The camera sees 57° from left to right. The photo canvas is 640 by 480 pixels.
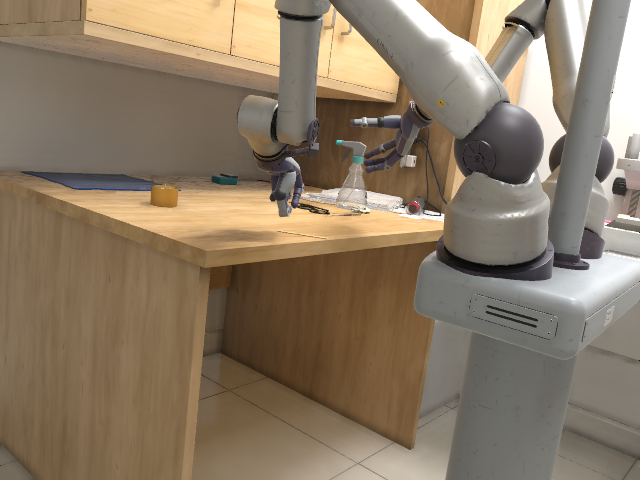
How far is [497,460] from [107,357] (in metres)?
0.804

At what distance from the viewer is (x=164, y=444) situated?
1119mm

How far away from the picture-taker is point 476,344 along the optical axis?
95.4 cm

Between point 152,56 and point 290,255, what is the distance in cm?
71.9

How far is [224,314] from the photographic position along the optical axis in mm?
2489

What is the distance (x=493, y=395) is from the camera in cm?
92.2

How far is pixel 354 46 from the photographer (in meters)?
1.873

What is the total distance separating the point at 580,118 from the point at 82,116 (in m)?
1.511

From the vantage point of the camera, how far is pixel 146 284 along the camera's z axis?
1128 millimetres

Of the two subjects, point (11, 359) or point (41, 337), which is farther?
point (11, 359)

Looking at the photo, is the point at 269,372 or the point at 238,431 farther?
the point at 269,372

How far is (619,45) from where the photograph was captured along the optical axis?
0.850m

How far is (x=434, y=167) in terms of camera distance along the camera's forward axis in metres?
2.031

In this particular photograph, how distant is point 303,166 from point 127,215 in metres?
1.267

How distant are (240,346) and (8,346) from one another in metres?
0.987

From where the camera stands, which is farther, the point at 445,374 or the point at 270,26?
the point at 445,374

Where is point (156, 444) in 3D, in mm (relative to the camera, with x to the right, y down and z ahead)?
(-319, 398, 1137)

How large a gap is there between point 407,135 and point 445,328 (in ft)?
3.350

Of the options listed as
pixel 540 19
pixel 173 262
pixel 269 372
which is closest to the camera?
pixel 173 262

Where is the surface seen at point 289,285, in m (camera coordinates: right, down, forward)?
(-0.115, 0.172, 2.204)

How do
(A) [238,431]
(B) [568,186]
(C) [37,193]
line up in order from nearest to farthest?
(B) [568,186]
(C) [37,193]
(A) [238,431]

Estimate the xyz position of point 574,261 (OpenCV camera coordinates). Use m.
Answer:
(0.393, 0.033, 0.901)

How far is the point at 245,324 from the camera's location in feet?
7.803
